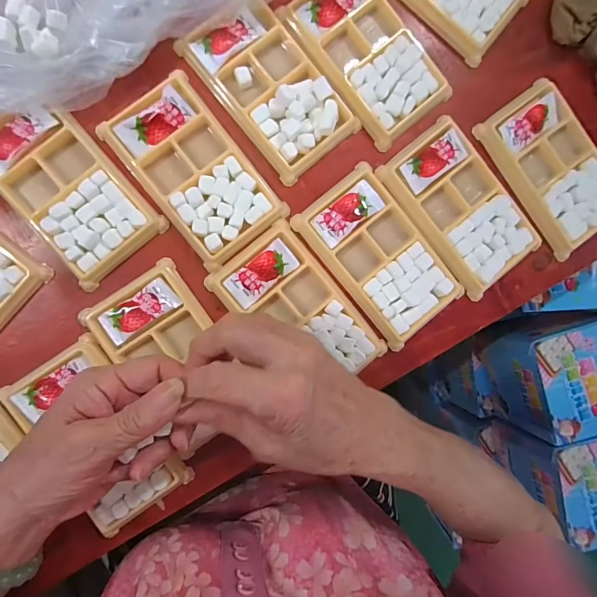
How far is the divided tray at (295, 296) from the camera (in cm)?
31.7
